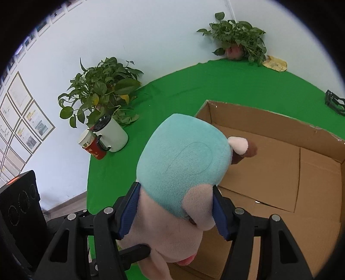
Depth-wise, which is further back, the spot at [126, 193] or the open cardboard box located at [280, 163]?
Options: the open cardboard box located at [280, 163] | the spot at [126, 193]
the spot at [126, 193]
What's the depth of the spot at [201, 149] in this frame?
Options: 3.2 centimetres | 10.9 centimetres | 7.3 centimetres | 4.9 centimetres
10.9 centimetres
How far does the camera sit from the spot at [185, 107]?
Options: 263.1 centimetres | 82.3 centimetres | 147.1 centimetres | 46.0 centimetres
46.0 centimetres
I want to know how far the spot at [253, 122] is from the open cardboard box located at [280, 163].
Options: 11.4 centimetres | 55.0 centimetres | 25.1 centimetres | 5.2 centimetres
11.4 centimetres
Give me the depth of the spot at [184, 152].
Options: 31.8 centimetres | 10.8 centimetres | 18.5 centimetres
10.8 centimetres
closer one? the spot at [169, 52] / the spot at [161, 113]
Options: the spot at [169, 52] | the spot at [161, 113]
the spot at [161, 113]
Depth estimate for the spot at [253, 122], please.
Options: 26.8 centimetres | 42.9 centimetres
26.8 centimetres
